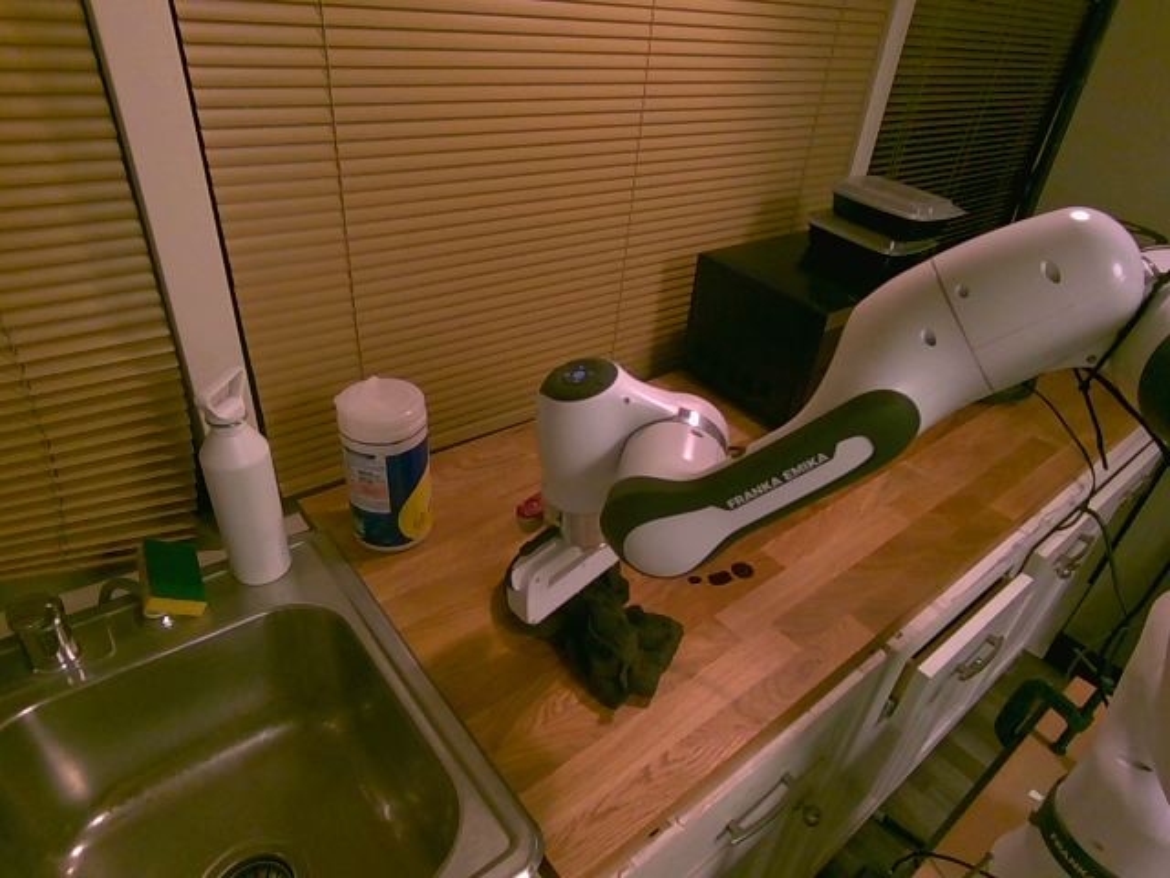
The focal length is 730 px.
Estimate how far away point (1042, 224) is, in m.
0.486
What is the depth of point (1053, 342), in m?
0.487
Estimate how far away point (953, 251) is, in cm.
52.0
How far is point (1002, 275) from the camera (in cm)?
48.4
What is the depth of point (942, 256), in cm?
52.4
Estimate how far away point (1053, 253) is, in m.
0.472
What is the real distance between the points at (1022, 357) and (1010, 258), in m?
0.067
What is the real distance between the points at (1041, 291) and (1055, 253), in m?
0.026
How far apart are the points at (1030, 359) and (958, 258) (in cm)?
8.4
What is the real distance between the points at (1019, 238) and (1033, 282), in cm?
3.5
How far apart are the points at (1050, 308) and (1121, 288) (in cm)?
4.1
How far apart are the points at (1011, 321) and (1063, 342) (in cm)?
3.9
